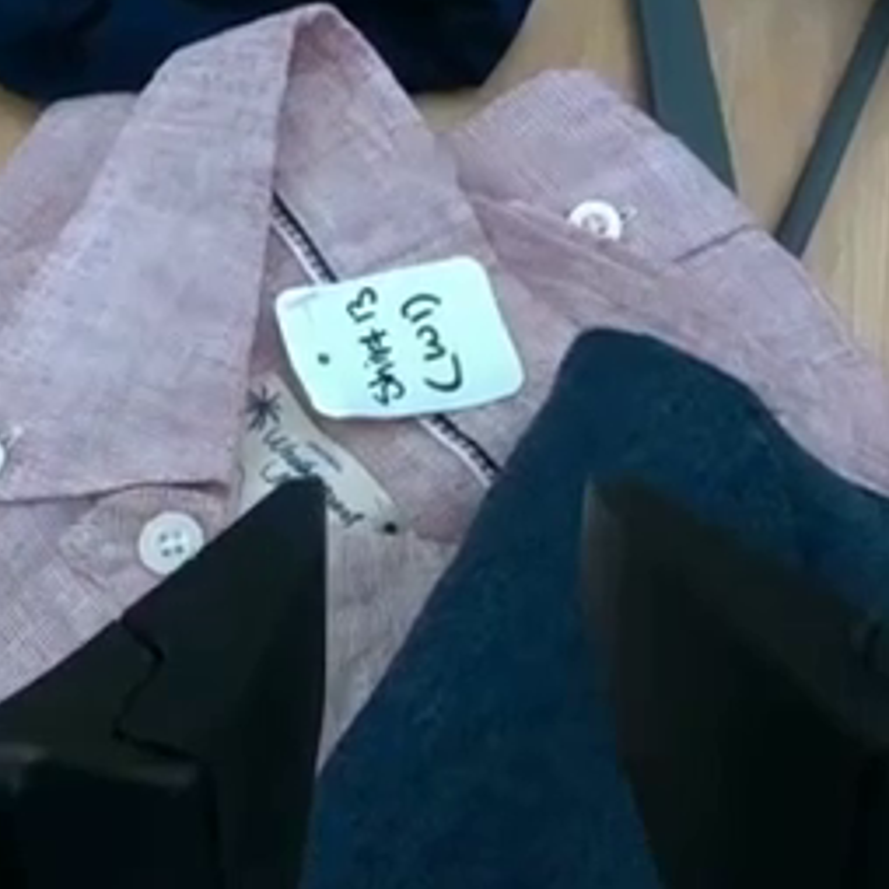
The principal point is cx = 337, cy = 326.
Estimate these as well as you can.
Express the location of the white tag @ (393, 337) relative to the camera as a 3D vector in metres, with the axes being x right, y down, z forward. (0.012, 0.002, 0.248)
